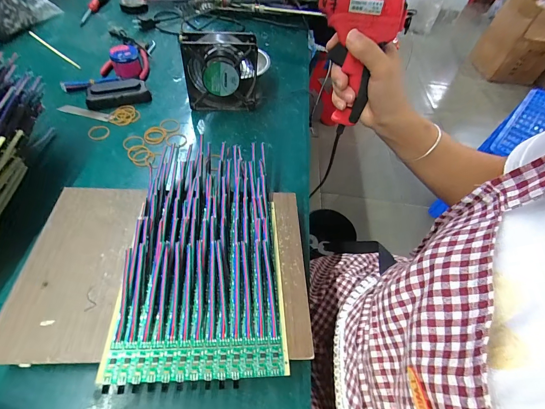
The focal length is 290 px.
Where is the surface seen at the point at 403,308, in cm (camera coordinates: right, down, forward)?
(11.0, 8.8, 24.7)

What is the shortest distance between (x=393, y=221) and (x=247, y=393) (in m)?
1.317

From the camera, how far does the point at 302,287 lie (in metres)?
0.308

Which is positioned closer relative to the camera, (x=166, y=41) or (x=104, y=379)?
(x=104, y=379)

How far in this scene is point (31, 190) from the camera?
38.2 centimetres

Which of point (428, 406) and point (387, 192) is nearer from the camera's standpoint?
point (428, 406)

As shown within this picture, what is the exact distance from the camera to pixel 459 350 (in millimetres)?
179

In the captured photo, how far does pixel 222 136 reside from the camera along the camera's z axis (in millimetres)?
491

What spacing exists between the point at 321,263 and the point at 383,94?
1.025 ft

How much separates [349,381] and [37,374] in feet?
1.057

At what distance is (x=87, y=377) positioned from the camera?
268 millimetres

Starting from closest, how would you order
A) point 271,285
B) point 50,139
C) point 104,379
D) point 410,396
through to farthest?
point 410,396
point 104,379
point 271,285
point 50,139

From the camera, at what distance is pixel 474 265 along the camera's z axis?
19.9cm

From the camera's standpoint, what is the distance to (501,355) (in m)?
0.176

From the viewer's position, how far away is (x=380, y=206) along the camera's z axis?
1.434 m

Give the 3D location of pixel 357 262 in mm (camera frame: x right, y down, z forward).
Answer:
(147, 102, 509)

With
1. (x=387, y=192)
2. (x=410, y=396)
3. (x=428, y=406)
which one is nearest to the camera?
(x=428, y=406)

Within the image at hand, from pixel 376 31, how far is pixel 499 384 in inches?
12.50

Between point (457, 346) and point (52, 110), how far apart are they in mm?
621

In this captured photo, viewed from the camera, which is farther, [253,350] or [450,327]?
[253,350]

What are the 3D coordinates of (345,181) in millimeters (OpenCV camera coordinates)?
(349, -114, 1402)

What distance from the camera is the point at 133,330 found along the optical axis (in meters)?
0.263

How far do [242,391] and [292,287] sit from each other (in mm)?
109
